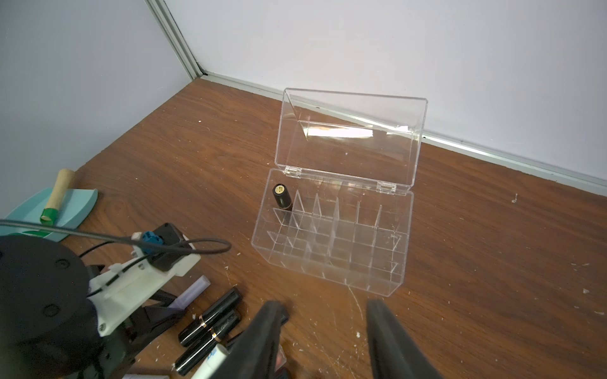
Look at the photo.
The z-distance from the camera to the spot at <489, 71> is 30.9 cm.
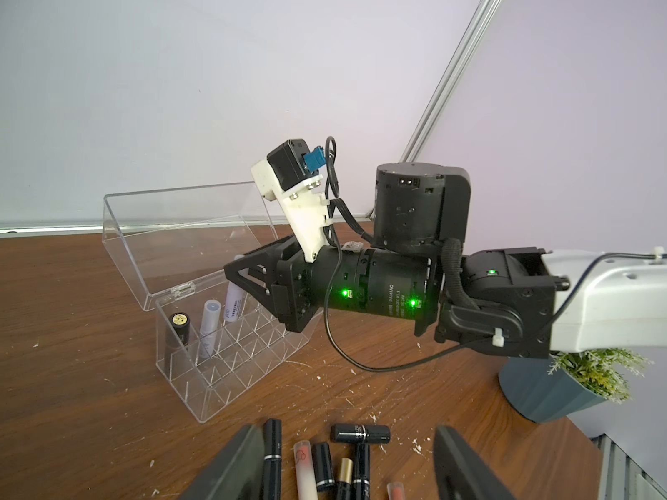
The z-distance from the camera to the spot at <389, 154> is 77.7 cm.
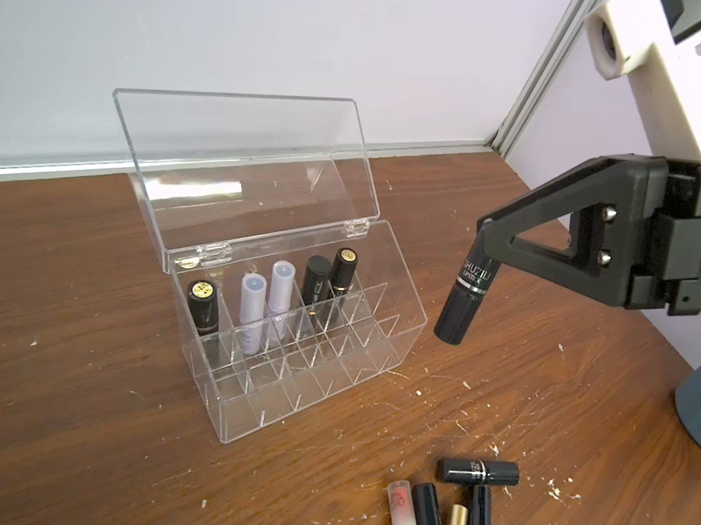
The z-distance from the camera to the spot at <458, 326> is 22.7 cm.
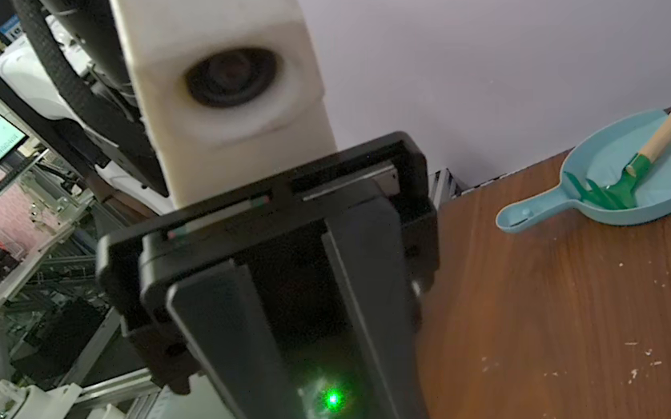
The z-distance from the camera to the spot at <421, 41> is 63.1 cm.
